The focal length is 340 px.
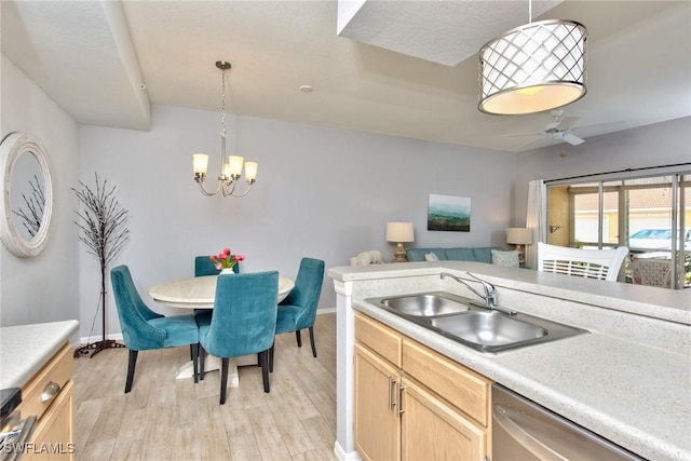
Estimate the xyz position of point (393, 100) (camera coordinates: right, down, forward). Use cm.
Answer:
(54, -145, 379)

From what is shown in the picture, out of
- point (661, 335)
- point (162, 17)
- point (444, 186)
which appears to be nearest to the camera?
point (661, 335)

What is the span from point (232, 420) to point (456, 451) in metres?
1.65

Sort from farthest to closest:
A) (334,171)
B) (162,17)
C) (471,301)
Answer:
(334,171) > (162,17) > (471,301)

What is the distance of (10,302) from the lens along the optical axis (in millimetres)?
2262

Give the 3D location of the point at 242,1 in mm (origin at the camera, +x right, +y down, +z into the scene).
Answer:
(-639, -1419, 2102)

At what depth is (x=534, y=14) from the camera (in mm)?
1796

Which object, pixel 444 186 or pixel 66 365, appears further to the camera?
pixel 444 186

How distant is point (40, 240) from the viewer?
260cm

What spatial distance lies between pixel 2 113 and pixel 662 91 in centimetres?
574

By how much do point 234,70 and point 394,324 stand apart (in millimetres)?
2731

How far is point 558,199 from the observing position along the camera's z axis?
608cm

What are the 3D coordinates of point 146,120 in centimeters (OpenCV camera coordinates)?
(-205, -113, 348)

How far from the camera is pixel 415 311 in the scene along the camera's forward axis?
1.85 metres

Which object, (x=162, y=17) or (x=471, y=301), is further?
(x=162, y=17)

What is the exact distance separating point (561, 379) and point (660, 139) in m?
5.59

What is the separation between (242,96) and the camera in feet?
12.0

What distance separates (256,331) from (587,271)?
7.28 ft

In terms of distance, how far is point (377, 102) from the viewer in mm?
3828

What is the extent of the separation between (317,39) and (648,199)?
17.3 ft

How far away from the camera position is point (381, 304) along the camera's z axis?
1.66 m

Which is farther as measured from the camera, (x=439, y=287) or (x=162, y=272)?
(x=162, y=272)

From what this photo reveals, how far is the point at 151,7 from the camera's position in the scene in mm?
2150
